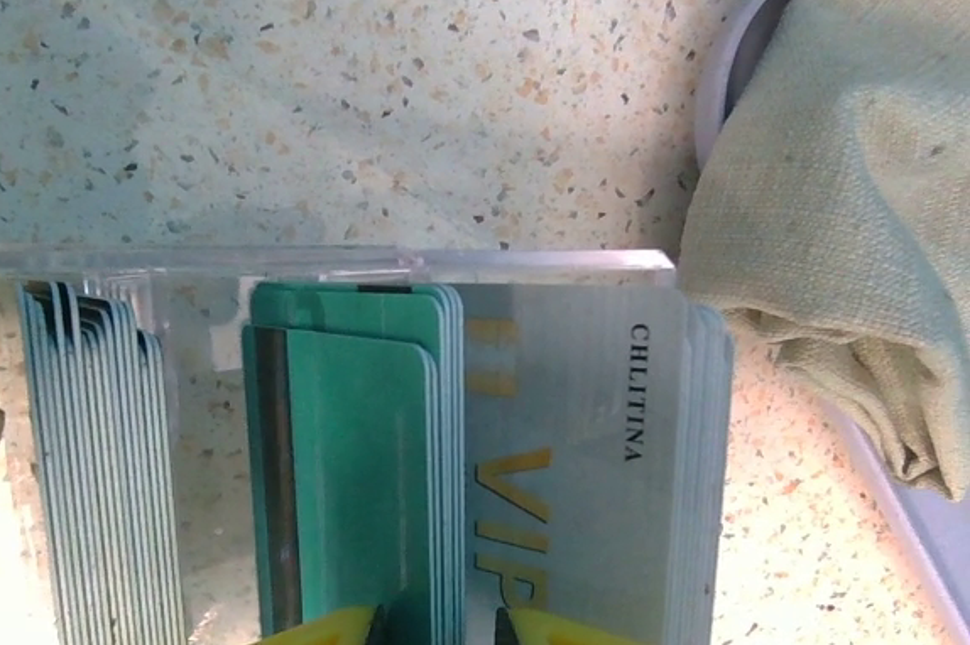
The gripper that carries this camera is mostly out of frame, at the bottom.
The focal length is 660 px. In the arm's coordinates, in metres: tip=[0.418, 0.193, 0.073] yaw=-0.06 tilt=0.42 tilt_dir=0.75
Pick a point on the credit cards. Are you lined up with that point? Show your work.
Credit cards: pixel (347, 456)
Spot straight below the gripper: (443, 640)
Error right in the image ≈ -0.012 m
Error up in the image ≈ 0.025 m
Image right, in the arm's axes = (cos(yaw), sin(yaw)) = (cos(-0.06), sin(-0.06)) = (0.998, -0.060)
Image up, in the arm's axes = (-sin(yaw), cos(yaw)) = (0.060, 0.998)
Move = error right × image right + error up × image up = -0.012 × (0.998, -0.060) + 0.025 × (0.060, 0.998) = (-0.010, 0.026) m
Goal = tip + move = (0.418, 0.193) + (-0.010, 0.026) = (0.408, 0.219) m
Distance to move = √((-0.010)² + 0.026²) = 0.028 m
Lined up (within 0.02 m)? 0.028 ≥ 0.02, so no
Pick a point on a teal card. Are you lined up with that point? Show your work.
Teal card: pixel (399, 558)
Spot straight below the gripper: (443, 640)
Error right in the image ≈ -0.006 m
Error up in the image ≈ 0.014 m
Image right, in the arm's axes = (cos(yaw), sin(yaw)) = (cos(-0.06), sin(-0.06)) = (0.998, -0.060)
Image up, in the arm's axes = (-sin(yaw), cos(yaw)) = (0.060, 0.998)
Move = error right × image right + error up × image up = -0.006 × (0.998, -0.060) + 0.014 × (0.060, 0.998) = (-0.005, 0.014) m
Goal = tip + move = (0.418, 0.193) + (-0.005, 0.014) = (0.413, 0.207) m
Distance to move = √((-0.005)² + 0.014²) = 0.015 m
Lined up (within 0.02 m)? 0.015 < 0.02, so yes
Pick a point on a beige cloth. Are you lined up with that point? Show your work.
Beige cloth: pixel (839, 203)
Spot straight below the gripper: (443, 640)
Error right in the image ≈ 0.077 m
Error up in the image ≈ 0.063 m
Image right, in the arm's axes = (cos(yaw), sin(yaw)) = (cos(-0.06), sin(-0.06)) = (0.998, -0.060)
Image up, in the arm's axes = (-sin(yaw), cos(yaw)) = (0.060, 0.998)
Move = error right × image right + error up × image up = 0.077 × (0.998, -0.060) + 0.063 × (0.060, 0.998) = (0.081, 0.058) m
Goal = tip + move = (0.418, 0.193) + (0.081, 0.058) = (0.499, 0.251) m
Distance to move = √(0.081² + 0.058²) = 0.100 m
Lined up (within 0.02 m)? 0.100 ≥ 0.02, so no
